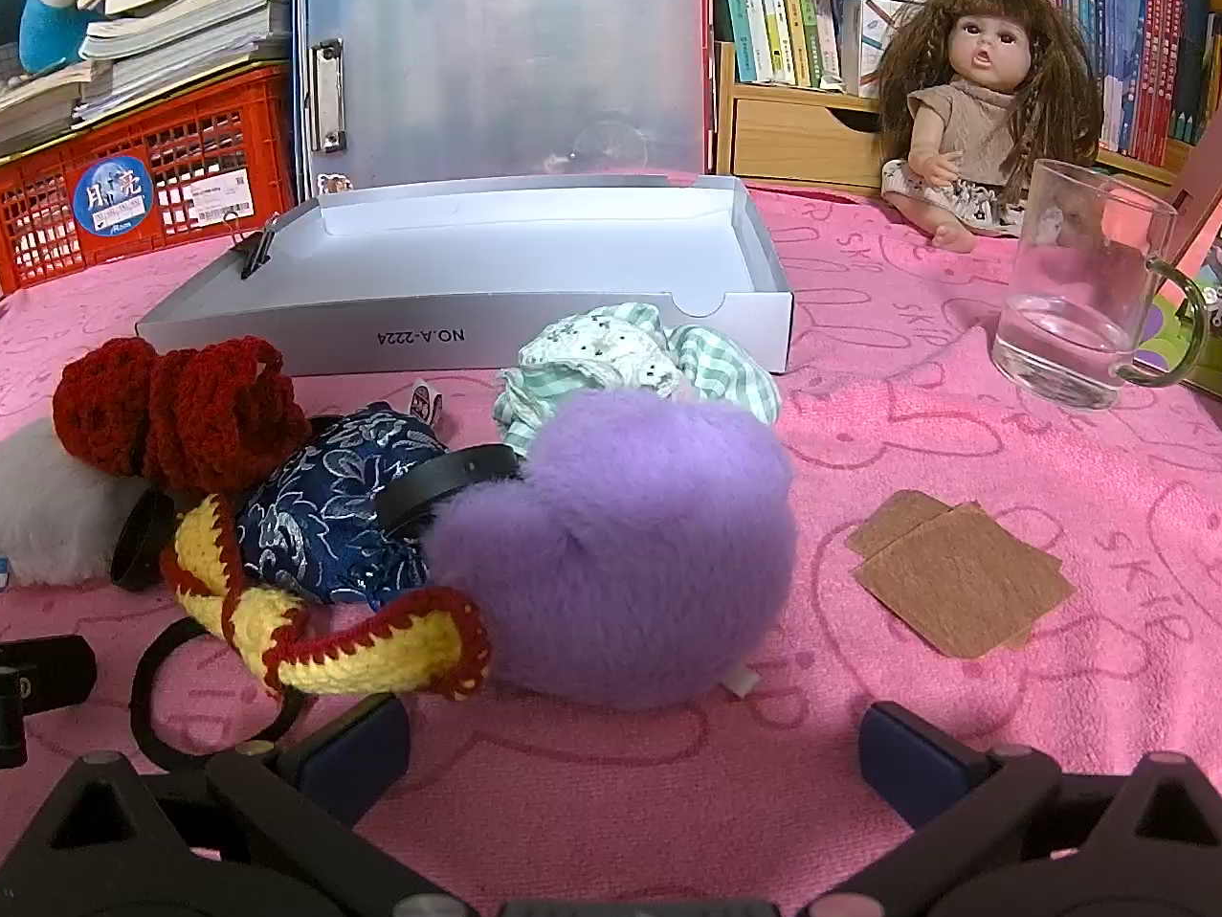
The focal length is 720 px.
A grasp on the purple plush toy requires a jaw opening of about 7.3 cm.
In this image, the depth of the purple plush toy is roughly 13.0 cm.
Out of the pink cloth and the doll near (x=986, y=84), closest to the camera is the pink cloth.
